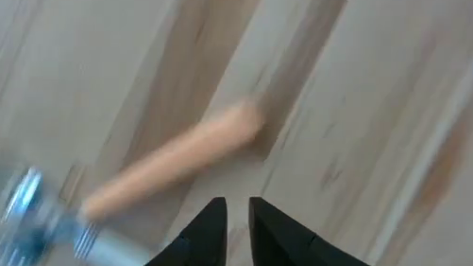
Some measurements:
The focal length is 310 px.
So is the salmon-handled fork at (167, 166) left of the fingers, or right of them?
Hmm, left.
What's the camera depth reading for the salmon-handled fork at (167, 166)?
Roughly 16.9 cm from the viewpoint.
